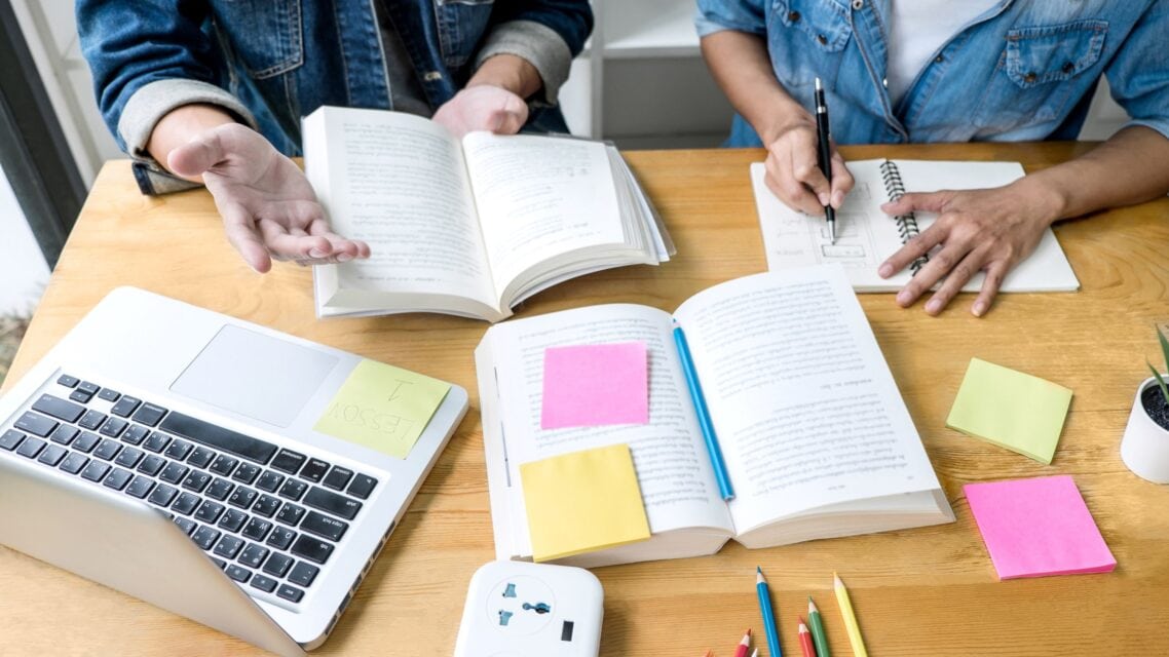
For a two-finger grasp, how wide is the book page at <801, 394> (inches)? Round it.
=> 5
In the real world which is larger: the spiral notebook or the black pen at <825, 154>?
=> spiral notebook
is the pink sticky note at <1039, 528> thinner than 7 inches across
=> yes
Please determine how far apart the spiral notebook at <896, 230> and the open book at <759, 411> are. (Unit: inches) Round it.
=> 10
How far away from the viewer does the black pen at <825, 154> sit (inches)? Round it.
=> 39
Looking at this picture, how long is the open book at <759, 411> (inches)? Round it.
=> 11
Depth of the pink sticky note at <1039, 528> from the viewer (inches)? Round it.
=> 31
